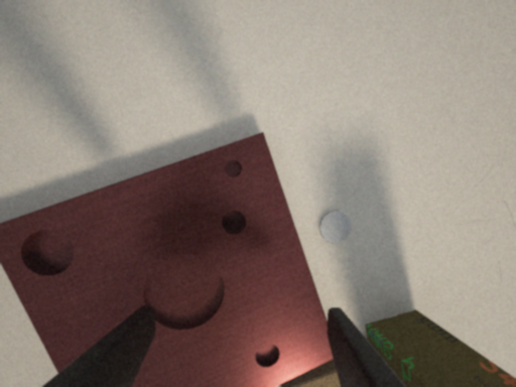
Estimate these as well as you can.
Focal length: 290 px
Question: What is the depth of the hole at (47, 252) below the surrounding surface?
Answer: 0.7 cm

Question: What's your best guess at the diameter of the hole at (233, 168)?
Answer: 0.8 cm

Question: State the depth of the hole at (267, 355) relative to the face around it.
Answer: 0.5 cm

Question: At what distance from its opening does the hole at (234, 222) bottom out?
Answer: 0.7 cm

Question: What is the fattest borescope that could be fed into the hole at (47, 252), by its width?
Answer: 2.1 cm

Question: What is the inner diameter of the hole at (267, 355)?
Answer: 1.3 cm

